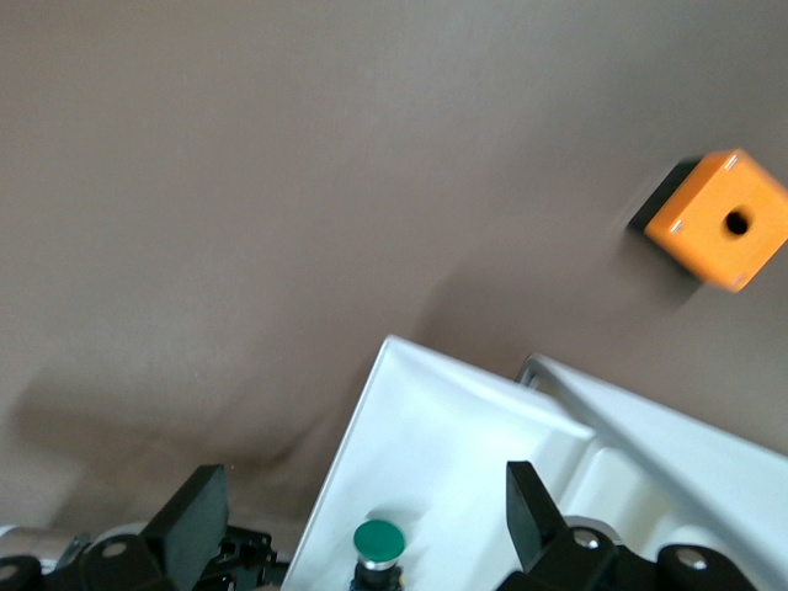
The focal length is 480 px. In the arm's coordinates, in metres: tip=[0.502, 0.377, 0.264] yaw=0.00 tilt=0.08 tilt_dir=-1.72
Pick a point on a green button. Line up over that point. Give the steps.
Green button: at (378, 541)
Spot straight below the gripper: (384, 307)
Gap right in the picture ≈ -0.004 m
Gap up in the picture ≈ -0.150 m
Picture right, in the arm's axes = (cos(yaw), sin(yaw)) = (cos(0.00), sin(0.00)) = (1.000, 0.000)
Picture up, in the arm's axes = (-sin(yaw), cos(yaw)) = (0.000, 1.000)
Move = gap right * picture right + gap up * picture up = -0.004 * (1.000, 0.000) + (-0.150) * (0.000, 1.000) = (-0.004, -0.150) m
New position = tip + move = (0.502, 0.377) + (-0.004, -0.150) = (0.498, 0.227) m
Distance to move = sqrt((-0.004)^2 + (-0.150)^2) = 0.150 m
Lined up already (within 0.02 m)? 0.150 >= 0.02, so no
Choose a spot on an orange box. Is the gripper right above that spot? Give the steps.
Orange box: at (715, 214)
Spot straight below the gripper: (384, 307)
Gap right in the picture ≈ 0.246 m
Gap up in the picture ≈ 0.079 m
Picture right, in the arm's axes = (cos(yaw), sin(yaw)) = (cos(0.00), sin(0.00)) = (1.000, 0.000)
Picture up, in the arm's axes = (-sin(yaw), cos(yaw)) = (0.000, 1.000)
Move = gap right * picture right + gap up * picture up = 0.246 * (1.000, 0.000) + 0.079 * (0.000, 1.000) = (0.246, 0.079) m
New position = tip + move = (0.502, 0.377) + (0.246, 0.079) = (0.748, 0.456) m
Distance to move = sqrt(0.246^2 + 0.079^2) = 0.258 m
Lined up (within 0.02 m)? 0.258 >= 0.02, so no
